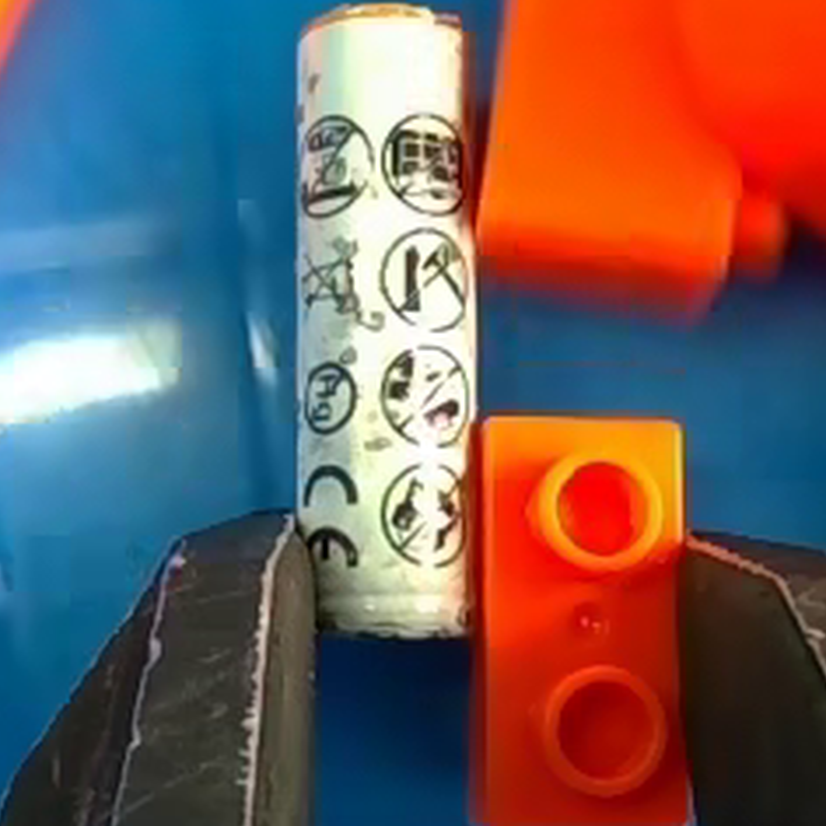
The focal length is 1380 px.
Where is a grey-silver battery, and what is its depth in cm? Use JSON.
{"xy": [383, 316], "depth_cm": 10.7}
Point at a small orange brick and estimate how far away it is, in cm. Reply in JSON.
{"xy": [575, 624], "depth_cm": 10.7}
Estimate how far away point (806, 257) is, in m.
0.117
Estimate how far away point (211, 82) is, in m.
0.120
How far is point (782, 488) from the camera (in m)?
0.114
